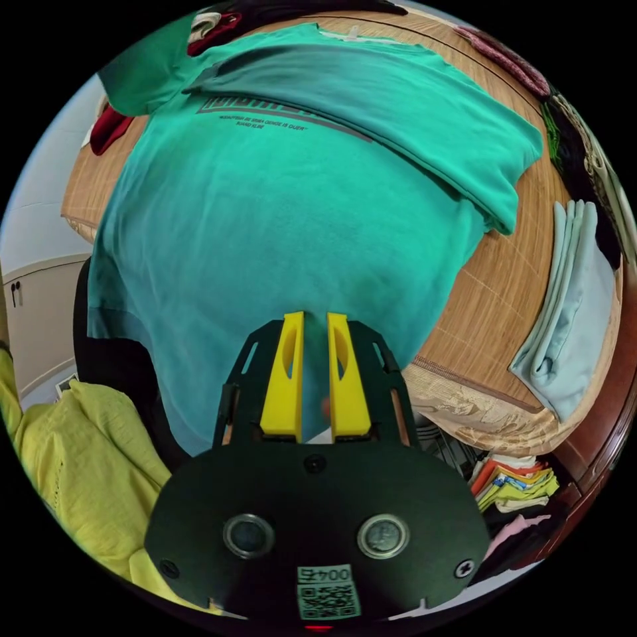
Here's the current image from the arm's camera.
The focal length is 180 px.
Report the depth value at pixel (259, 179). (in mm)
Roughly 198 mm from the viewpoint.
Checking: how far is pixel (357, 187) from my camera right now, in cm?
Its depth is about 19.0 cm.
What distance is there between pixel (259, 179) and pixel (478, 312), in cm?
About 36.6 cm.
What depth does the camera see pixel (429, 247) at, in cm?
Approximately 18.9 cm.
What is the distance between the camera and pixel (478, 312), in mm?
Close to 213 mm.
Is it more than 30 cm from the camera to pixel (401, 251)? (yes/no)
No
